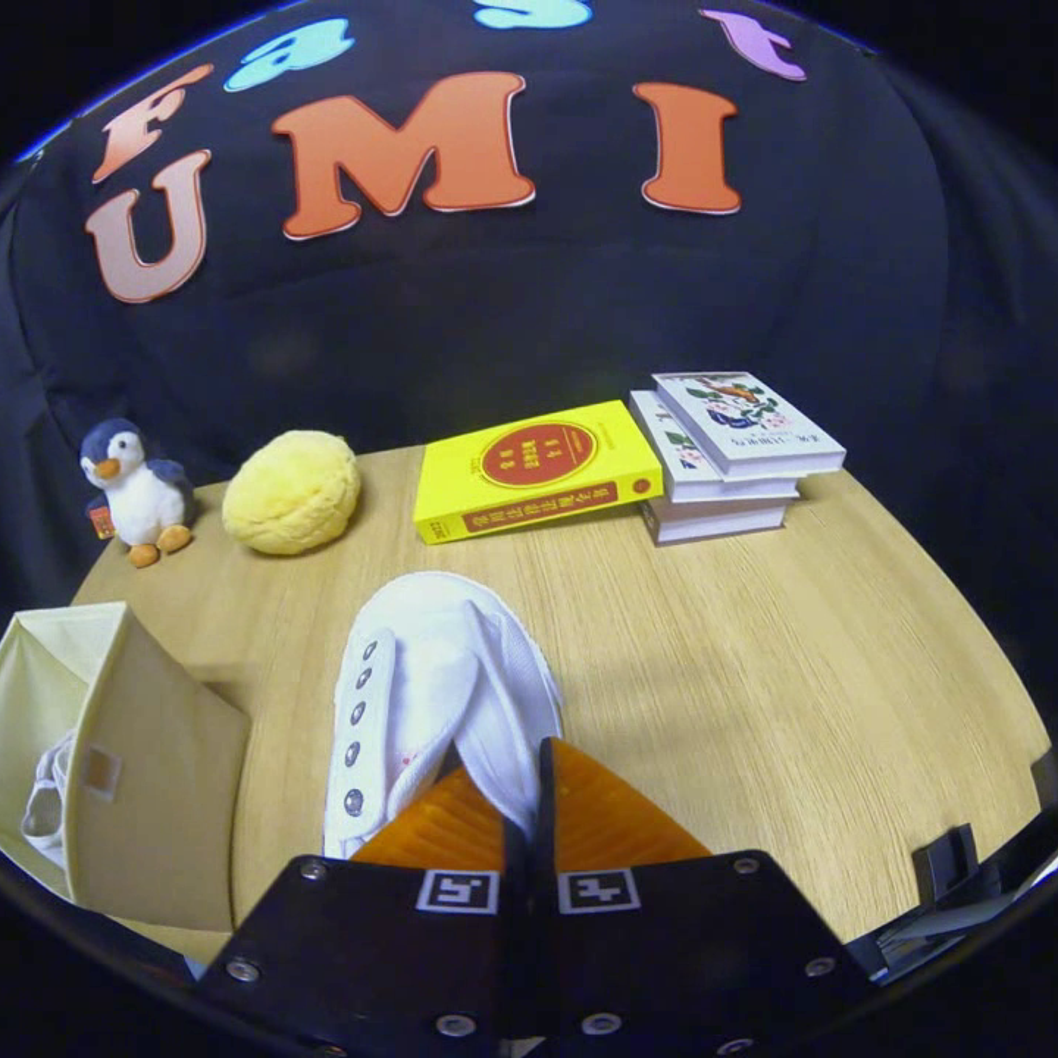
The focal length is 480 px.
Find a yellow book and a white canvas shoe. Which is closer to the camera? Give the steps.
Yellow book: at (535, 472), depth ≈ 48.5 cm
White canvas shoe: at (434, 691), depth ≈ 13.3 cm
Depths: 13.3 < 48.5
Answer: white canvas shoe
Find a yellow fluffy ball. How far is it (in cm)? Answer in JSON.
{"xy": [291, 492], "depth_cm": 45.7}
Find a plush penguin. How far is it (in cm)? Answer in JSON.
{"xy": [134, 492], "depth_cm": 48.8}
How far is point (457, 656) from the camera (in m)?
0.142
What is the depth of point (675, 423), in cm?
52.3
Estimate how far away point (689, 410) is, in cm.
49.8
